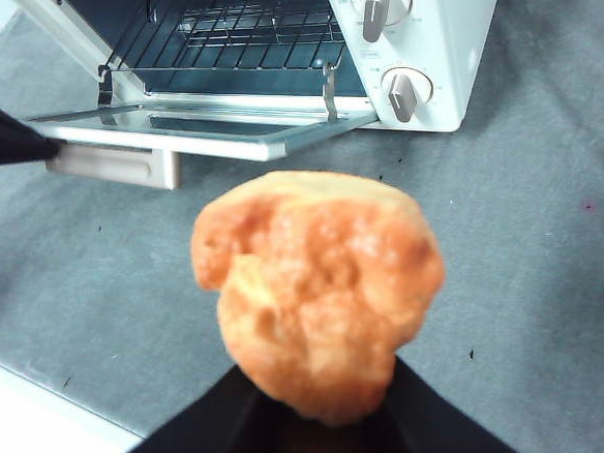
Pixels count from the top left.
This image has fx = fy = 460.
> What distance separates the spot at (107, 85) from the camera in centimetres?
49.6 centimetres
> Camera distance of the grey table cloth seen at (537, 242) in centimetres?
32.3 centimetres
> distance the grey table cloth seen at (537, 242) and the spot at (324, 211)
(Unit: centimetres)
28.9 centimetres
